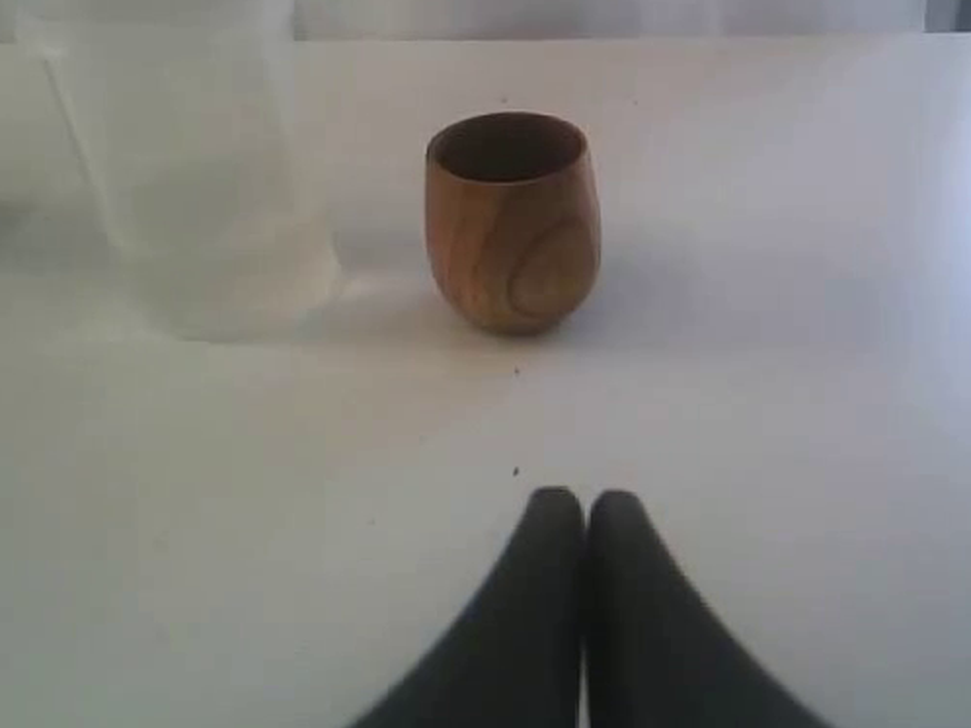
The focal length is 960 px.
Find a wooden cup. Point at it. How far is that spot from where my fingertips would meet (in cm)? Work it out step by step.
Where the fingertips would meet: pixel (585, 600), depth ≈ 12.0 cm
Wooden cup: pixel (509, 217), depth ≈ 41.0 cm
Ahead = object depth - fingertip depth = 41.0 - 12.0 = 29.0 cm
Right of the fingertips ≈ -2.9 cm
Down from the fingertips ≈ -8.2 cm
Total distance = √(ahead² + right² + down²) = √(29.0² + (-2.9)² + (-8.2)²) = 30.3 cm
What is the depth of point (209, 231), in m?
0.426
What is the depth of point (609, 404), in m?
0.419
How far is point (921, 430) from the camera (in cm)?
40.2
